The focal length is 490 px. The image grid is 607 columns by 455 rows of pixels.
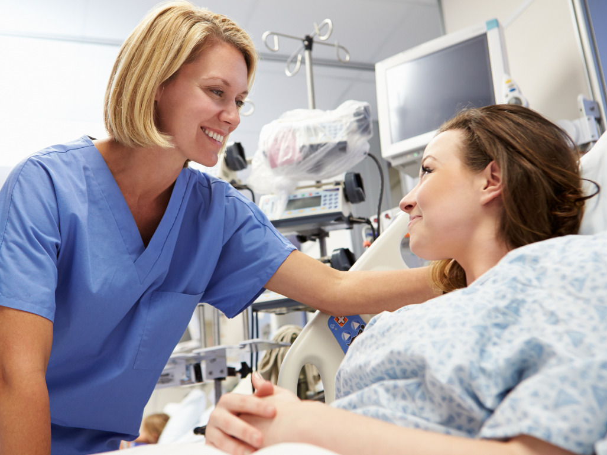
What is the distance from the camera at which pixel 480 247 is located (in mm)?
856

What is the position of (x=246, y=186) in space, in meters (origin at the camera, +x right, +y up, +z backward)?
(-0.26, 0.19, -2.24)

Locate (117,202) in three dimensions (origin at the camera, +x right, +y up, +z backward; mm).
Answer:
(-409, 55, -1081)

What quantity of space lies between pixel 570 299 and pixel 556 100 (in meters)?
1.94

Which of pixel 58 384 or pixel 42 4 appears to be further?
pixel 42 4

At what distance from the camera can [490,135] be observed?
2.93 ft

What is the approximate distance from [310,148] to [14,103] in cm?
267

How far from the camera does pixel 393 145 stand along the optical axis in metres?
2.41

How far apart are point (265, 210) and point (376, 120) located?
9.62 feet

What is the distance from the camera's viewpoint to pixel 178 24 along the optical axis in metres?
1.14

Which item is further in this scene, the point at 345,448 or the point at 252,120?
the point at 252,120

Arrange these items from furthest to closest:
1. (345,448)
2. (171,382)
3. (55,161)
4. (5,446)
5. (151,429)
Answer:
(151,429) > (171,382) > (55,161) > (5,446) > (345,448)

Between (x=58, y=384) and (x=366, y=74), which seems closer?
(x=58, y=384)

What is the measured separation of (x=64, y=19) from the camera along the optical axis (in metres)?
3.13

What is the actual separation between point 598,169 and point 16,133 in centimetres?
333

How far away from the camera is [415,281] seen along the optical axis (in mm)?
1102

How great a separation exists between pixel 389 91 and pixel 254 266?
1.59m

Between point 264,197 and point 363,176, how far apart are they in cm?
241

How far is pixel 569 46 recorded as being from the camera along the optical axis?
209 cm

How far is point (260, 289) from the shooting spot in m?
1.21

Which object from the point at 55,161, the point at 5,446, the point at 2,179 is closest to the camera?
the point at 5,446

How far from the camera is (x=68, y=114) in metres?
3.74

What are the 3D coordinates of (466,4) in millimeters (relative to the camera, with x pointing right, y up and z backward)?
(932, 1280, -2827)
